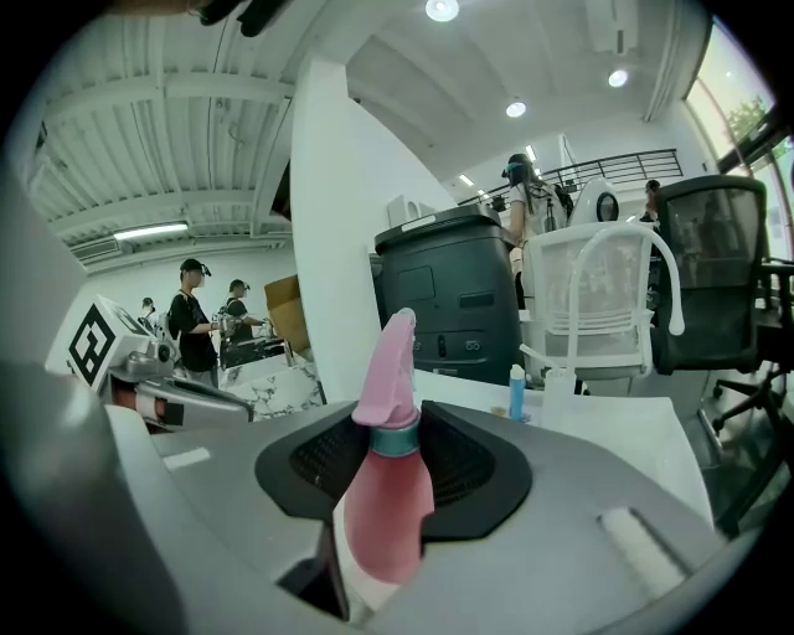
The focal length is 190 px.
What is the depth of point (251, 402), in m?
0.650
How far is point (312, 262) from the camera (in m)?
0.653
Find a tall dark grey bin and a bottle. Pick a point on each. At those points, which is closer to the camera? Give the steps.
Tall dark grey bin: pixel (444, 263), depth ≈ 64.9 cm
Bottle: pixel (516, 373), depth ≈ 32.4 cm
Depths: 32.4 < 64.9
Closer: bottle
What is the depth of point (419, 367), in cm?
75.7
